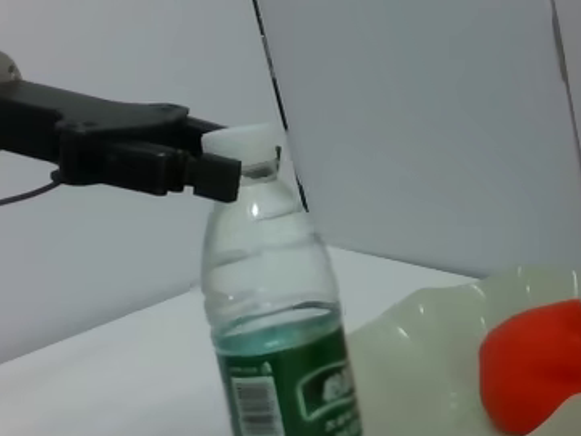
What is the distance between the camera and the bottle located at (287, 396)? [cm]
45.5 cm

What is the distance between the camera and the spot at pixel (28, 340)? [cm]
93.0 cm

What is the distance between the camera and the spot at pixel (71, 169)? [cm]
44.9 cm

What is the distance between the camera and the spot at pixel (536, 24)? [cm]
66.3 cm

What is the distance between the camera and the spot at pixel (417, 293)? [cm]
62.7 cm

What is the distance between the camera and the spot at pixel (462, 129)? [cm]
76.8 cm

